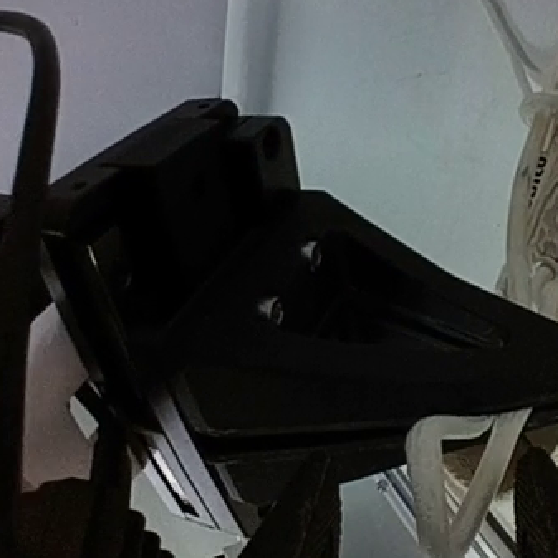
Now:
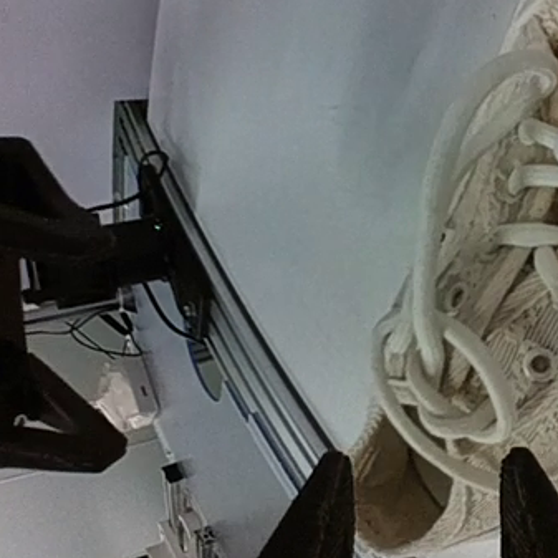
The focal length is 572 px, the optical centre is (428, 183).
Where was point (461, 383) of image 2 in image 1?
out of view
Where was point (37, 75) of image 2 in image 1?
[109, 78]
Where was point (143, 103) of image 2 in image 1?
hidden
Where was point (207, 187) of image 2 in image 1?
hidden
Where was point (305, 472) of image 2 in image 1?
hidden
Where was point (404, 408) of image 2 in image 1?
moved
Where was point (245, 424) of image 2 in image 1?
hidden
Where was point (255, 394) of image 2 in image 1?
hidden
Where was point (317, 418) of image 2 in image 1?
hidden
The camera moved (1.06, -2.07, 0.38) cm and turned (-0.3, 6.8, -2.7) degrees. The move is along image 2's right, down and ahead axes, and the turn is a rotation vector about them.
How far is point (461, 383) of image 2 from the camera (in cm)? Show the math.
Match in image 1: out of view, so can't triangulate
Depth by eye ≈ 13.3 cm
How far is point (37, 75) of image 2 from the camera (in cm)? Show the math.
Match in image 1: (109, 78)
Lens distortion: too large to triangulate
Depth by eye ≈ 50.4 cm
